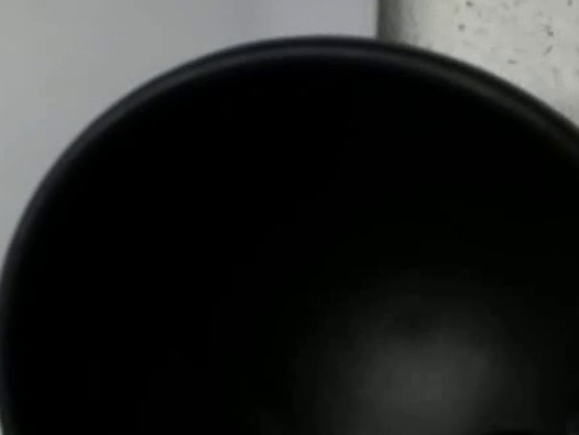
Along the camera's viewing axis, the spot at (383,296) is 20.3 centimetres out.
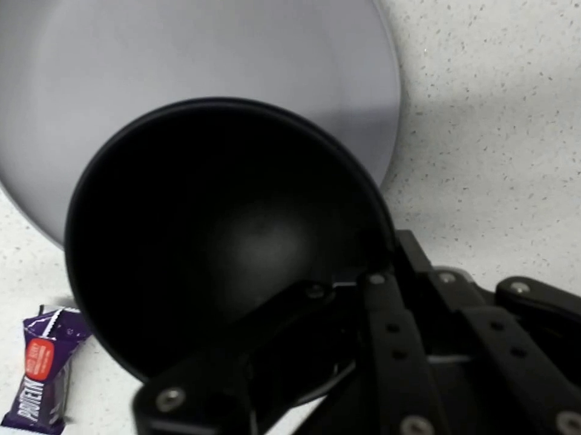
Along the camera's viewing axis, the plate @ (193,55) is 27.6 centimetres out.
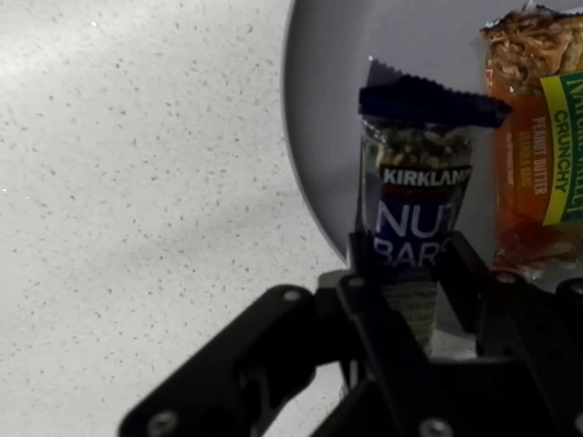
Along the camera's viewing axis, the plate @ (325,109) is 21.8 centimetres out.
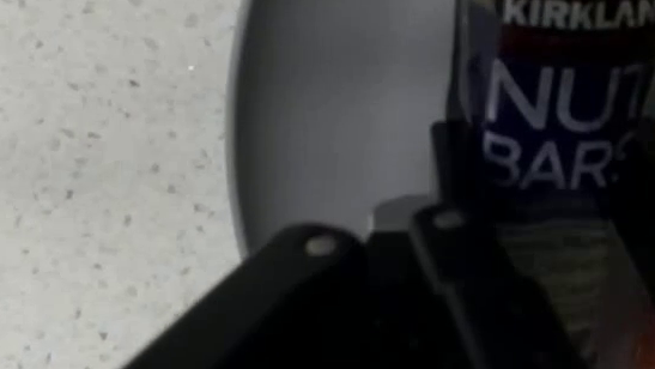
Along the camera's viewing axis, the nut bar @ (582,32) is 13.0 centimetres out.
